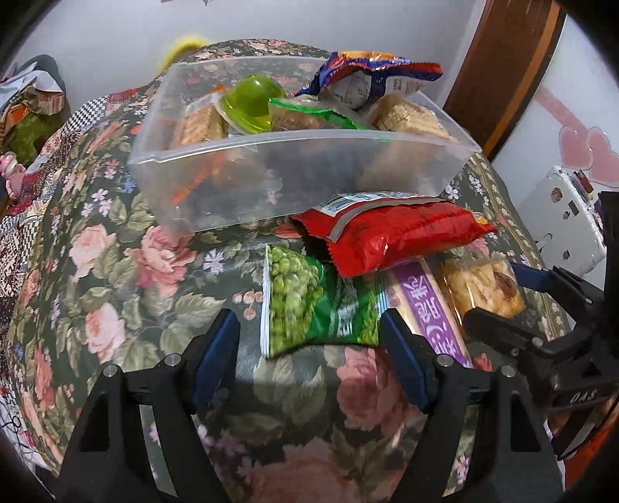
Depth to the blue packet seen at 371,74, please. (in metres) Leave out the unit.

0.118

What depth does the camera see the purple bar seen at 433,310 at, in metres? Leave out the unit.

0.119

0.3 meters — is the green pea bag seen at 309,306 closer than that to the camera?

yes

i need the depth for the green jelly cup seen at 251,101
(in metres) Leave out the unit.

0.144

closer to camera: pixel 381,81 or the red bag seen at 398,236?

red bag seen at 398,236

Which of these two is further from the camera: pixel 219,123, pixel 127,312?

pixel 219,123

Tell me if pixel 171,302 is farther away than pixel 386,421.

yes

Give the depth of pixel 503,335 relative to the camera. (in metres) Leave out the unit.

0.085

